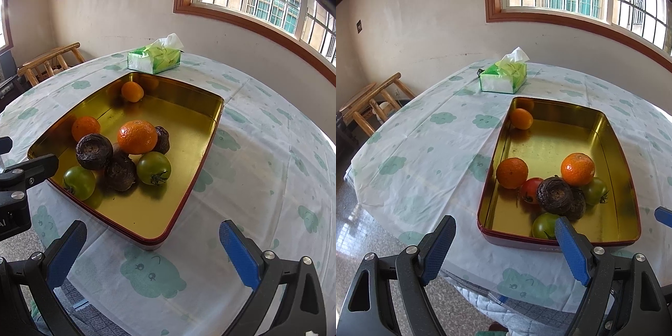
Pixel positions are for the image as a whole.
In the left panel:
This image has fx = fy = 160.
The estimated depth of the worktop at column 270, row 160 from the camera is 22.9 centimetres.
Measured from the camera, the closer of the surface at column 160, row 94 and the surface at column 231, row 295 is the surface at column 231, row 295.
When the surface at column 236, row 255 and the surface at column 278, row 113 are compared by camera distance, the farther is the surface at column 278, row 113.
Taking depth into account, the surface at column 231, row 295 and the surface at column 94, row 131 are 24.6 centimetres apart.
